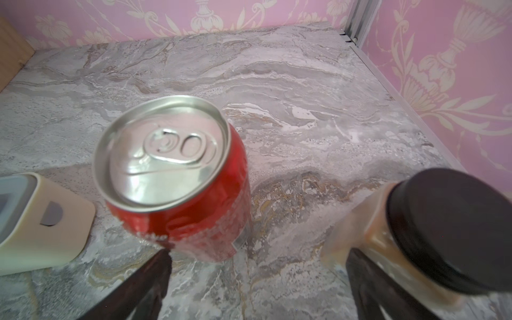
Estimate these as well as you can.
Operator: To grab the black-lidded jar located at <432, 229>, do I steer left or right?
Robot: right
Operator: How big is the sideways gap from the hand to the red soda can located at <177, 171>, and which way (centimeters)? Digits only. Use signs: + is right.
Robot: -3.0
